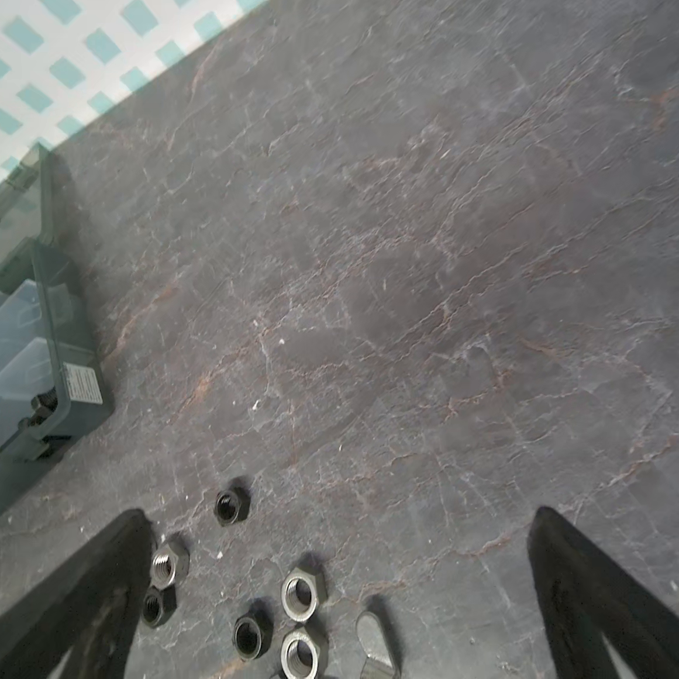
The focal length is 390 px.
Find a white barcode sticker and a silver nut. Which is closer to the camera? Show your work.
White barcode sticker: pixel (81, 378), depth ≈ 33.0 cm
Silver nut: pixel (303, 587), depth ≈ 23.8 cm
Comparison: 23.8 < 33.0
Answer: silver nut
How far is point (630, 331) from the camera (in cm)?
20.9
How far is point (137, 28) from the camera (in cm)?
46.3
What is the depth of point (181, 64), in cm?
45.8
